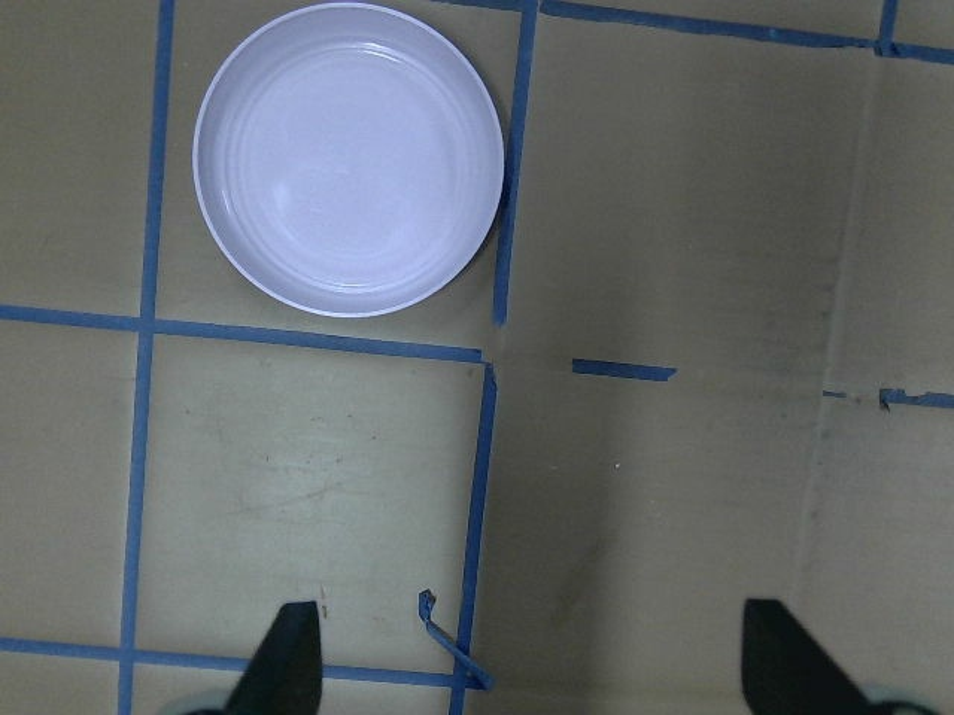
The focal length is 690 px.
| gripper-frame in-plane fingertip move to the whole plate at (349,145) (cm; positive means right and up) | -10.1, 16.9 |
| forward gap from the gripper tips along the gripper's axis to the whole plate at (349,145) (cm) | 32.2 |
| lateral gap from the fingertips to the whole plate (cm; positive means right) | -10.1 |
